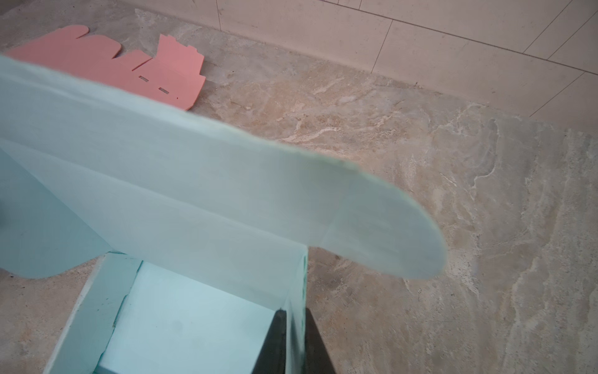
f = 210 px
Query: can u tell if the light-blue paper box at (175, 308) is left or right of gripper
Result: left
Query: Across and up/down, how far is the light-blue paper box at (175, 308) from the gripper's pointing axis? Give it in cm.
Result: 10.3 to the left and 8.4 down
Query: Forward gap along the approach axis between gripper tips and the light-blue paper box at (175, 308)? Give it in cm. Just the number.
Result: 7.3
